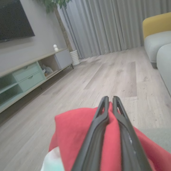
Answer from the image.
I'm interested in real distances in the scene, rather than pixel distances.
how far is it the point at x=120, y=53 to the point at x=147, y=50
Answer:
about 123 cm
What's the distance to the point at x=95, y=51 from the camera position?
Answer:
about 355 cm
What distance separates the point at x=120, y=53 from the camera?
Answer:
about 290 cm
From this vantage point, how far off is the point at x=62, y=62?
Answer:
about 254 cm
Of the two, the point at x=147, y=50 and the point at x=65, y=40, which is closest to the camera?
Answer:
the point at x=147, y=50
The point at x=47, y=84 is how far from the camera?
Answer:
about 241 cm
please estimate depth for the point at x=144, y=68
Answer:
about 160 cm
